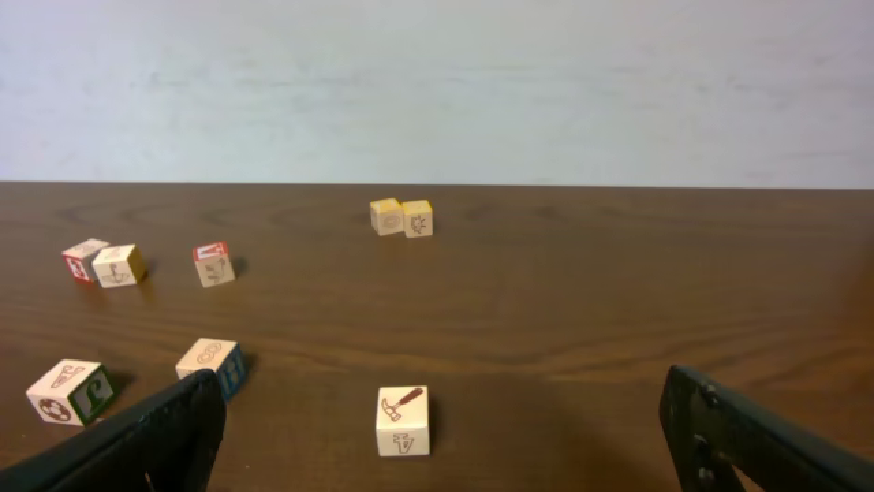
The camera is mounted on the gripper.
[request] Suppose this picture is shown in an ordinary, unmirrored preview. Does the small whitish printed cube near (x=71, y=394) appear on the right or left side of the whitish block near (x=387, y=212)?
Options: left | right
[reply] left
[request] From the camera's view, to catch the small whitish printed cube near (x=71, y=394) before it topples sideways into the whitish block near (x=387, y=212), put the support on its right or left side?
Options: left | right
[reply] right
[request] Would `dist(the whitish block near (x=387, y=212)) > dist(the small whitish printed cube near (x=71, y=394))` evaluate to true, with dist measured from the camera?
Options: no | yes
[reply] yes
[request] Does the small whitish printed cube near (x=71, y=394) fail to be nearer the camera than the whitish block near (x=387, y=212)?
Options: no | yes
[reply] no
